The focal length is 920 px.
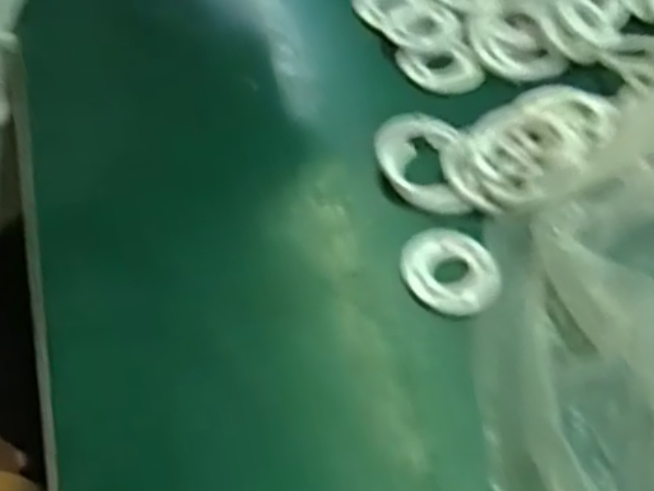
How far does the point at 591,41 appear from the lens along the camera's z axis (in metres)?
0.555

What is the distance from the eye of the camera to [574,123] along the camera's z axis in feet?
1.680

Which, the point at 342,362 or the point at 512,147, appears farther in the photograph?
the point at 512,147

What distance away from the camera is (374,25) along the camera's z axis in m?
0.556

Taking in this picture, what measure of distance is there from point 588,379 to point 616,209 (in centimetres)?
11.3

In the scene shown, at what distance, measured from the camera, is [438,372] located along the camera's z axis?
0.415m

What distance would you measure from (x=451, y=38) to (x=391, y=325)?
0.206m

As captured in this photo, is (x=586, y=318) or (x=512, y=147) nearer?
(x=586, y=318)

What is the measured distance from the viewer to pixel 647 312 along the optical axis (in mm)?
389

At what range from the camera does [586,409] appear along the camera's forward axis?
0.371 meters

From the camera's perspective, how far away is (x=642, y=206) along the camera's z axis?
461 mm

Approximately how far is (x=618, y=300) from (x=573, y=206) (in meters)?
0.065

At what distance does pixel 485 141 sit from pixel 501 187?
0.114 ft

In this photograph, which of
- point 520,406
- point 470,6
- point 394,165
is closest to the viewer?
point 520,406

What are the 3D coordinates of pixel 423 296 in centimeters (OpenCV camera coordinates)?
(4.5, 2.4, 43.5)

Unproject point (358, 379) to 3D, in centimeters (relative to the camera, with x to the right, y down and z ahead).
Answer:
(1.4, 6.0, 40.9)

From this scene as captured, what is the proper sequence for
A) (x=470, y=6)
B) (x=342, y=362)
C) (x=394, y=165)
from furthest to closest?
(x=470, y=6) → (x=394, y=165) → (x=342, y=362)

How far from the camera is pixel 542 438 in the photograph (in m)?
0.355

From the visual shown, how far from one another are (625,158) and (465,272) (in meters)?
0.098

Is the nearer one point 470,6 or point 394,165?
point 394,165

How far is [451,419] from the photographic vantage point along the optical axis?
400mm

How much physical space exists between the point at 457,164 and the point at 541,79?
88mm

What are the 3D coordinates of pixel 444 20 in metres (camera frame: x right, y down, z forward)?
(0.070, -0.134, 0.554)
